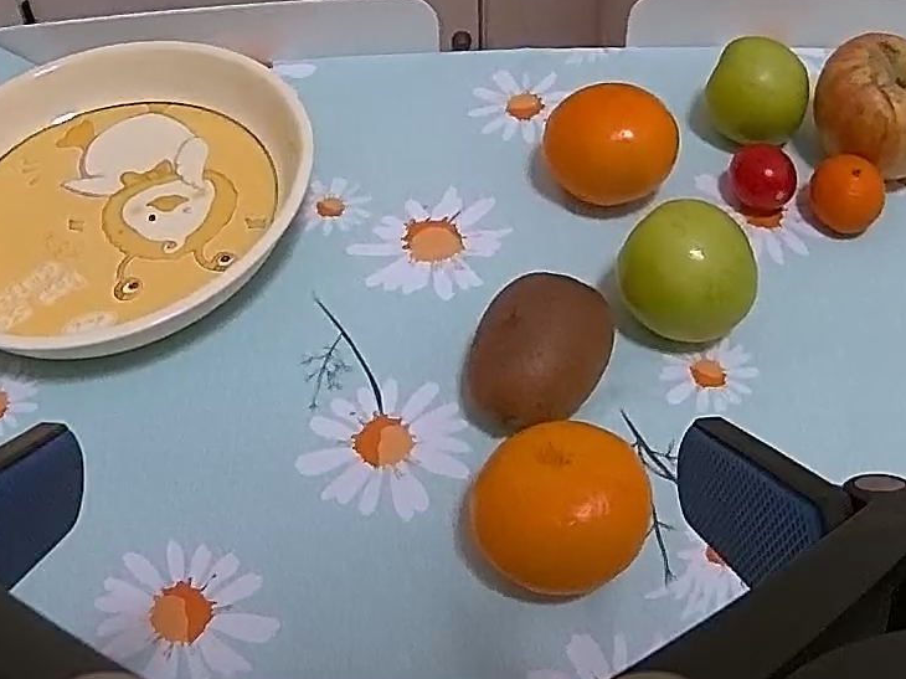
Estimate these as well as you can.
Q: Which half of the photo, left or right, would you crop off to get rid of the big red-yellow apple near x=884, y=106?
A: Right.
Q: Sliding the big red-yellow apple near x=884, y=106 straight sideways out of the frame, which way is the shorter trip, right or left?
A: Right.
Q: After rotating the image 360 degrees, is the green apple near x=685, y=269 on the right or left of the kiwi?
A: Right.
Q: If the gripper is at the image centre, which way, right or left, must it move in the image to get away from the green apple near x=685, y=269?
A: Left.
